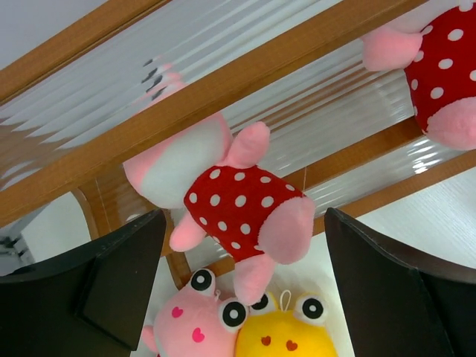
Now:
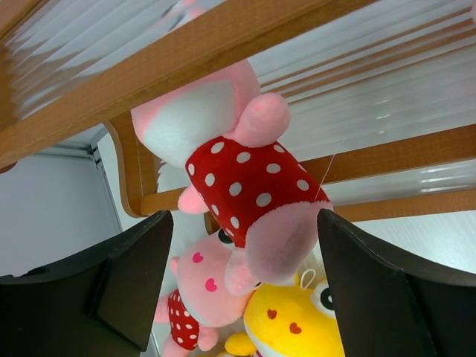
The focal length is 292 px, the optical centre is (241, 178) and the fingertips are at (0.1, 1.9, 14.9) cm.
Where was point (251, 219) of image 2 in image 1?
[262, 219]
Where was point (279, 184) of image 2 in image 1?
[274, 188]
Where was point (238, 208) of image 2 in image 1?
[247, 215]
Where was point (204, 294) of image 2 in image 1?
[192, 347]
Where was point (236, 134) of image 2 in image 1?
[228, 160]
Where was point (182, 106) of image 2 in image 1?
[181, 146]
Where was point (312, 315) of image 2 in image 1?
[302, 328]
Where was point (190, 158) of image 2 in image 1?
[190, 188]
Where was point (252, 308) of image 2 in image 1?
[242, 345]
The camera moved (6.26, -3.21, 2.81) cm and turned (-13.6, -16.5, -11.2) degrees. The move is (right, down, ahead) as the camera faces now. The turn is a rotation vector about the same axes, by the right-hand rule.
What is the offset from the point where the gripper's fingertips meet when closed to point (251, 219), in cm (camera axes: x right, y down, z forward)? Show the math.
Same point in image 1: (262, 219)
Lens distortion: small
Without the rotation = (262, 219) rotated by (13.6, 16.5, 11.2) degrees = (348, 162)
Shift in x = 348 - 251 = 97 px
Pixels from centre = 348 - 241 = 107 px
Depth = (focal length * move right - pixels from centre * move ahead) / shift = (292 * 6.26 - 107 * 2.81) / 97 = (1827.92 - 300.67) / 97 = 1527.25 / 97 = 15.7 cm
Right of the camera = (x - centre x) * depth / focal length = (251 - 241) * 15.7 / 292 = 0.5 cm
Down from the camera = (y - centre y) * depth / focal length = (219 - 178) * 15.7 / 292 = 2.2 cm
From the fingertips = (right, down, depth) - fingertips = (0.5, 2.2, 15.7) - (0.1, 1.9, 14.9) = (0.4, 0.3, 0.8) cm
Would the fingertips close on that exact spot? yes
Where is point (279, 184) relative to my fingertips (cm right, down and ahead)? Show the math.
Same point in image 1: (274, 188)
Lens distortion: small
Without the rotation = (274, 188) rotated by (13.6, 16.5, 11.2) degrees = (370, 132)
Shift in x = 370 - 279 = 91 px
Pixels from centre = 370 - 241 = 129 px
Depth = (focal length * move right - pixels from centre * move ahead) / shift = (292 * 6.26 - 129 * 2.81) / 91 = (1827.92 - 362.49) / 91 = 1465.43 / 91 = 16.1 cm
Right of the camera = (x - centre x) * depth / focal length = (279 - 241) * 16.1 / 292 = 2.1 cm
Down from the camera = (y - centre y) * depth / focal length = (184 - 178) * 16.1 / 292 = 0.3 cm
From the fingertips = (right, down, depth) - fingertips = (2.1, 0.3, 16.1) - (0.1, 1.9, 14.9) = (2.0, -1.6, 1.2) cm
Would the fingertips close on that exact spot? no
